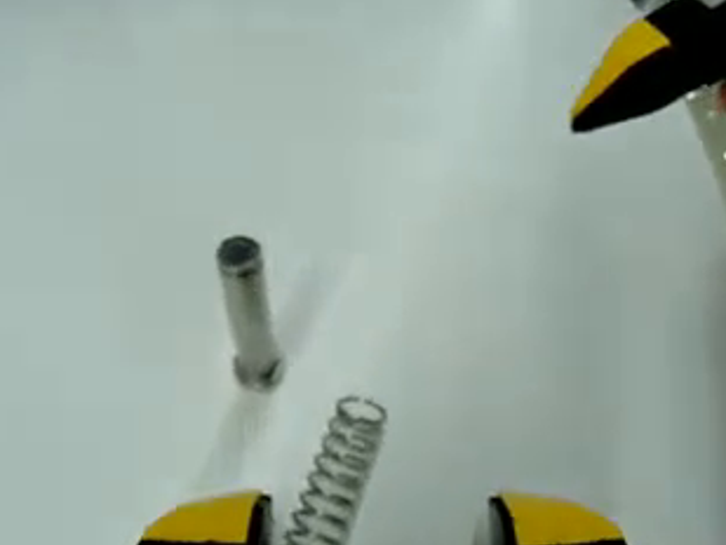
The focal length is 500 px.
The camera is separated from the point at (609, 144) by 28.3cm.
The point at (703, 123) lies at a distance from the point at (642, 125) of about 236.7cm.
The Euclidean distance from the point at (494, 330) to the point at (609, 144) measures 18.0cm.
